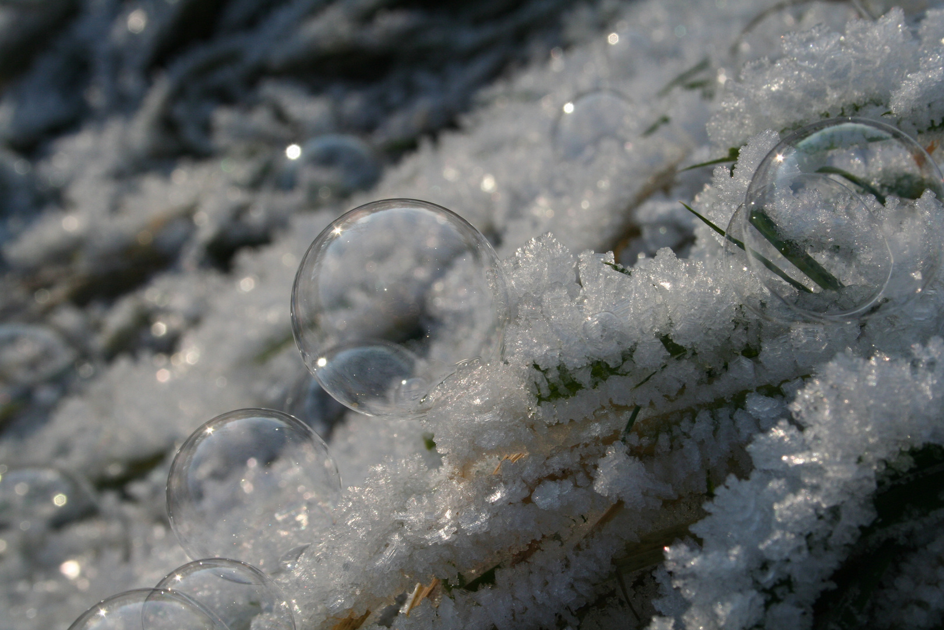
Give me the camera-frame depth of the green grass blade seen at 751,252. 11.7 centimetres, roughly.
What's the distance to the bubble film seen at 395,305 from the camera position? I'd say 14.1 centimetres.
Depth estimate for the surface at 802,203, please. Somewhere near 11.6 centimetres.
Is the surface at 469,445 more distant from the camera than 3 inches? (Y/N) Y.
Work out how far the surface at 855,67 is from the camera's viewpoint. Roughly 13.1 centimetres.
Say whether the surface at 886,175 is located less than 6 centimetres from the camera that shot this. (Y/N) N.
